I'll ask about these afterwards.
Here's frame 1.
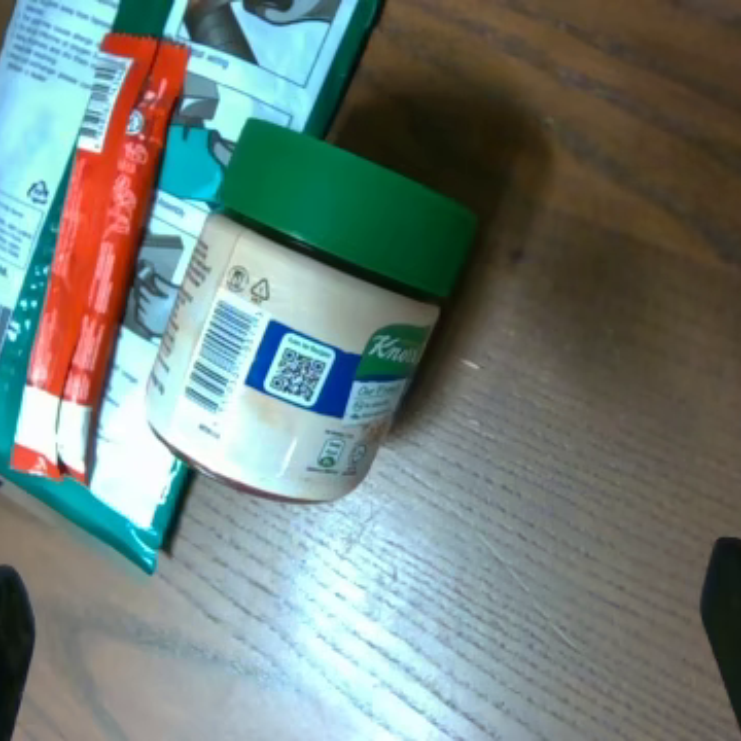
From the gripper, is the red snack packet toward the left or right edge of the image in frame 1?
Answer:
Left.
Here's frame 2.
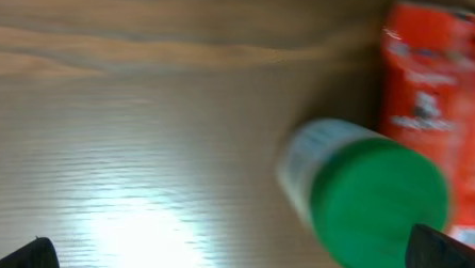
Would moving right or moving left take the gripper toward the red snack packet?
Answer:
Right.
